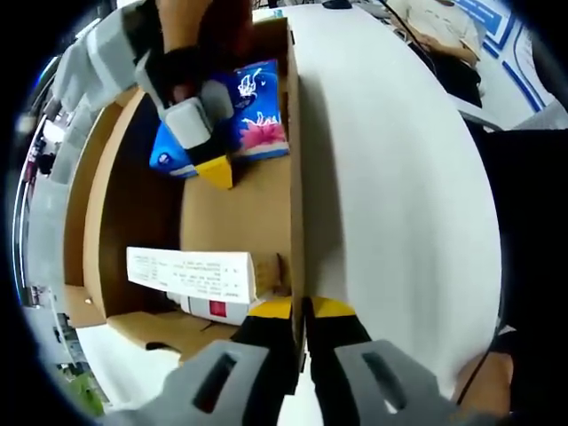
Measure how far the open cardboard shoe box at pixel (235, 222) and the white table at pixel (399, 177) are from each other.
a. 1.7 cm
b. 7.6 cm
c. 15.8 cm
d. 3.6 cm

c

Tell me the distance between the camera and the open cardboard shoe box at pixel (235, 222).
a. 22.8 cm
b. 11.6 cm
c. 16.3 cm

c

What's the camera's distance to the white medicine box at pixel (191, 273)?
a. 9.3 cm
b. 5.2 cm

a

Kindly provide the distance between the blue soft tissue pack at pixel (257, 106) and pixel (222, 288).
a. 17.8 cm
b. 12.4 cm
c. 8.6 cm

b

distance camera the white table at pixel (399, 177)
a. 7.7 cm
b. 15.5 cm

b

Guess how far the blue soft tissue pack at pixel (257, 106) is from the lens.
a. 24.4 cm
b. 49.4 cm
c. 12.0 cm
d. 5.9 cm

c

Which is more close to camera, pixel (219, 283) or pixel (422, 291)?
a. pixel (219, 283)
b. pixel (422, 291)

a

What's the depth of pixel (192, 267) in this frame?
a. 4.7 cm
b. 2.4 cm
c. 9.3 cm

c

